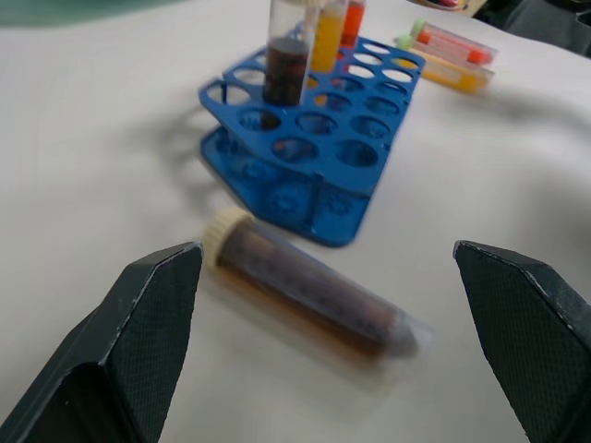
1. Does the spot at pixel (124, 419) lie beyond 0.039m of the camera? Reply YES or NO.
YES
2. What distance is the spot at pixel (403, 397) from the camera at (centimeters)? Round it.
16
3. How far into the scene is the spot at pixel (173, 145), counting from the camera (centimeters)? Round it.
27
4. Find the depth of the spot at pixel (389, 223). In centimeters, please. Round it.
25
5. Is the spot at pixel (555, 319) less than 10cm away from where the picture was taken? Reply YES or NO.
YES
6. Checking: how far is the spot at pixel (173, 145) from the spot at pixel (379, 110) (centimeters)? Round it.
16
